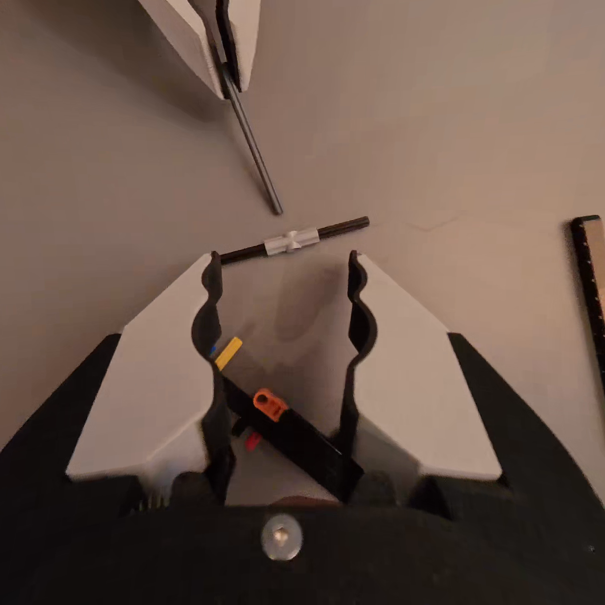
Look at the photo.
Work out how far the orange connector at (275, 414) is from the camera's viewpoint.
[A] 155 mm
[B] 78 mm

A

Between pixel (222, 211) and the orange connector at (275, 414), what's the distance?
[A] 167 mm
[B] 54 mm
[C] 95 mm

C

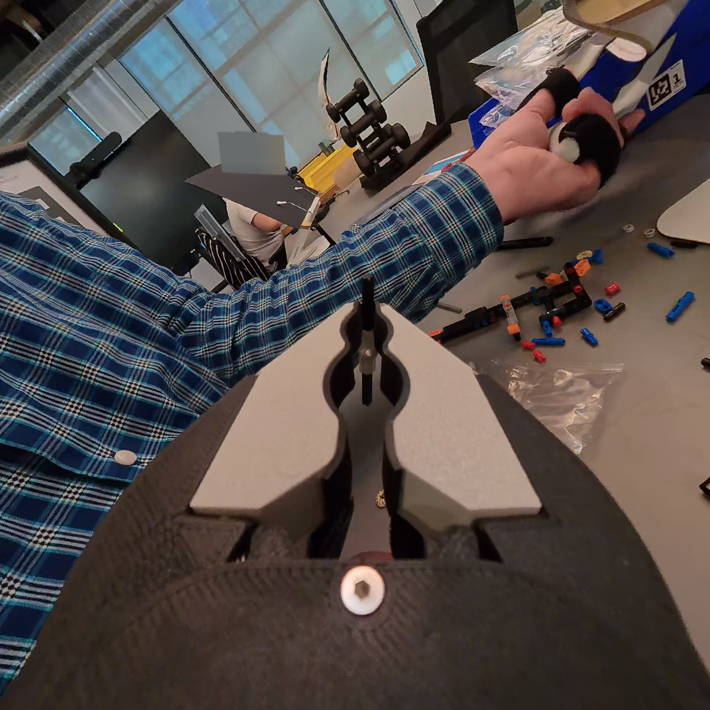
Work out how far the smooth grey worktop at (664, 413) is from the camera's viewpoint.
[A] 194 mm
[B] 369 mm

A

Between the grey table at (664, 446) and the smooth grey worktop at (664, 413), what's the distance in millimeters?

21 mm

